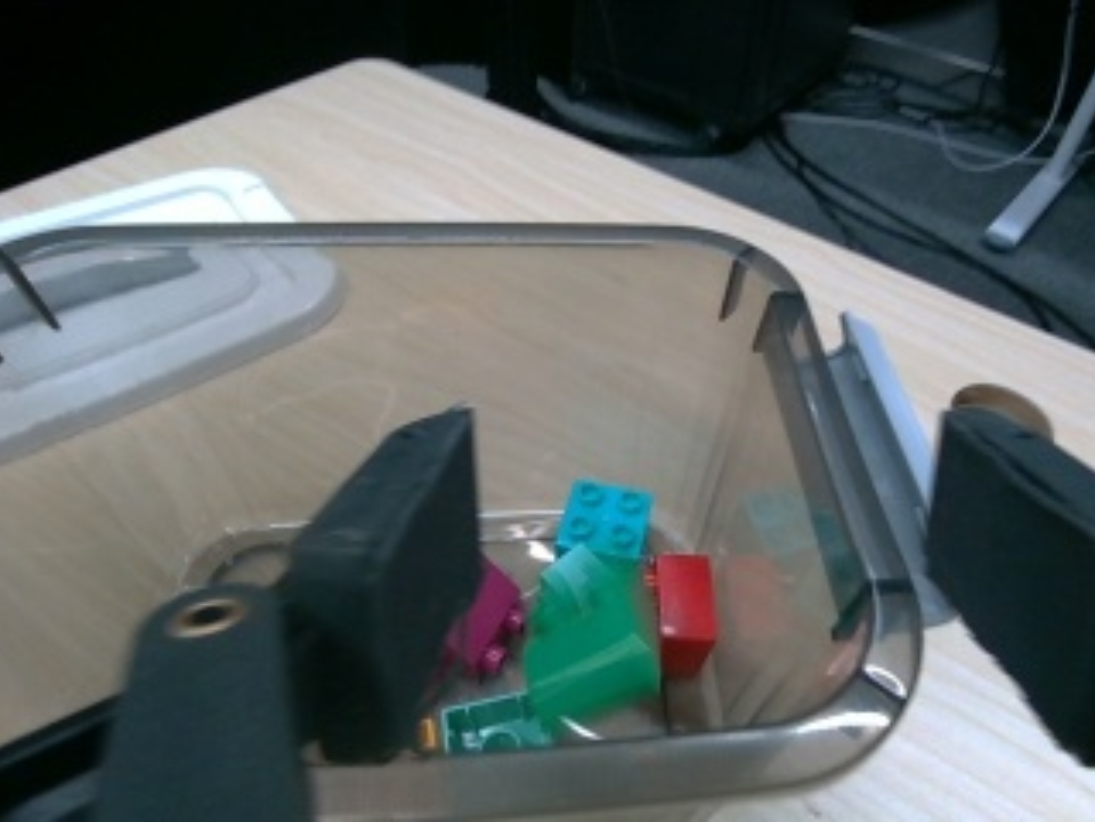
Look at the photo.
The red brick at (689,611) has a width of 20 mm.
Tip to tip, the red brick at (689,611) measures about 42 mm.
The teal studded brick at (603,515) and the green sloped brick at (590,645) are 58 mm apart.
